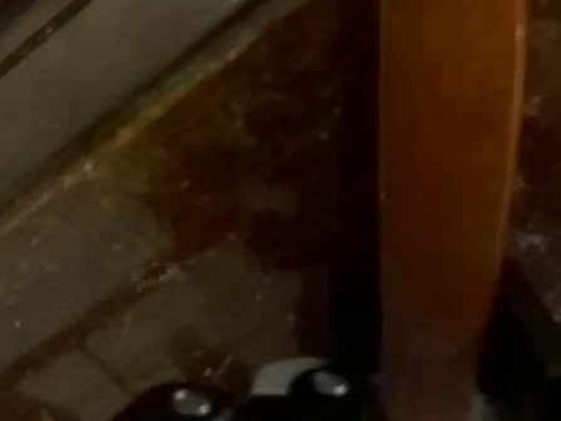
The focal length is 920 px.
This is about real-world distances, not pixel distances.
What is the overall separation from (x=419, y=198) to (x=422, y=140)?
10 millimetres

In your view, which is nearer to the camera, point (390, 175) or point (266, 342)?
point (390, 175)

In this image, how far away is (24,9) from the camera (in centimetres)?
82.8

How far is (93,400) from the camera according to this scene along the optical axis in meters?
0.181

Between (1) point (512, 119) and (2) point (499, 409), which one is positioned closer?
(1) point (512, 119)

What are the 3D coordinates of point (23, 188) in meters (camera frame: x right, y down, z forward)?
(-0.046, -0.004, 0.164)

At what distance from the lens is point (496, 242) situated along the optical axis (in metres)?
0.148

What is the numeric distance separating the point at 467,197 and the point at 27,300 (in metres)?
0.081

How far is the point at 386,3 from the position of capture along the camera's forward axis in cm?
13.1

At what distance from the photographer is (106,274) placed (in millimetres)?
167

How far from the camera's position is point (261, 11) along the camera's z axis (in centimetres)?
14.7

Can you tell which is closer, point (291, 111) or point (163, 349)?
point (291, 111)

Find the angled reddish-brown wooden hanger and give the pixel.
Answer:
[451, 82]

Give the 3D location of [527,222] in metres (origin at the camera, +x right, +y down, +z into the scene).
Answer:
(0.044, 0.002, 0.166)

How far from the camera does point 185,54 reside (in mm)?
154

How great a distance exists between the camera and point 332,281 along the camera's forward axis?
17.1 centimetres

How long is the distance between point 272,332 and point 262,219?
24 millimetres

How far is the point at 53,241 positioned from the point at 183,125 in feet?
0.106
